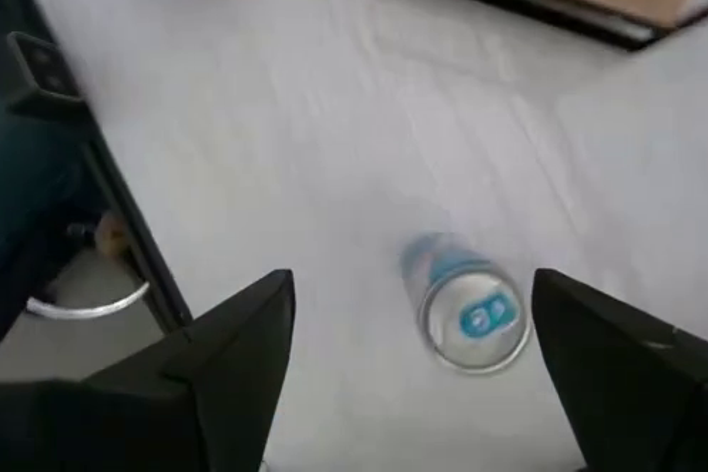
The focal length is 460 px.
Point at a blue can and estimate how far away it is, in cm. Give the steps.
Location: (463, 293)
Opposite edges: (416, 318), (515, 285)
Size in pixels = √((515 − 416)² + (318 − 285)²) = 104 px
Physical size ≈ 4.8 cm
Depth = focal length × physical size ÷ size in pixels = 460 × 4.8 ÷ 104 = 21.2 cm
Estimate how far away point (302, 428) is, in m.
0.354
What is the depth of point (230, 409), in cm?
6.6
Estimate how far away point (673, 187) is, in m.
0.336
